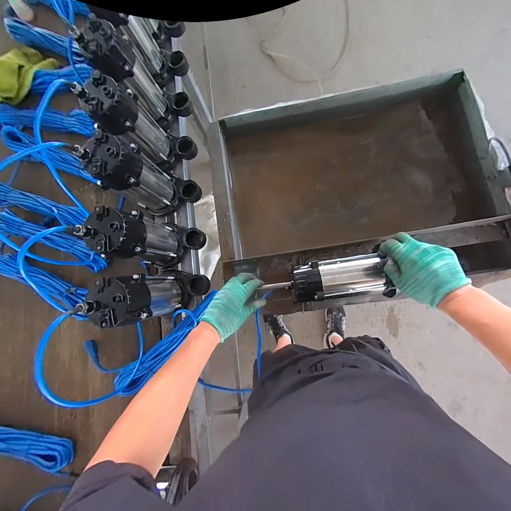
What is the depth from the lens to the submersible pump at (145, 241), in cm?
50.9
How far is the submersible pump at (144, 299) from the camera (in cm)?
49.8
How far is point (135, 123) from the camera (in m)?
0.49
